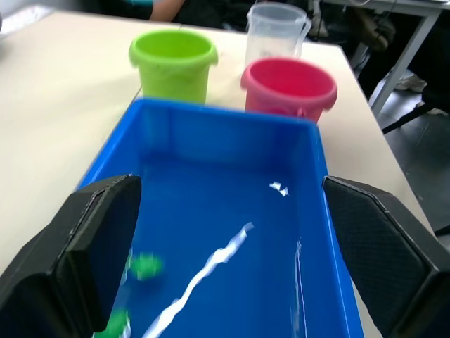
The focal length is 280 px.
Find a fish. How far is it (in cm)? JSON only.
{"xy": [146, 265], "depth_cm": 21.5}
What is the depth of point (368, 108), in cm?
48.1
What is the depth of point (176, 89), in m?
0.38
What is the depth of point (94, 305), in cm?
6.2
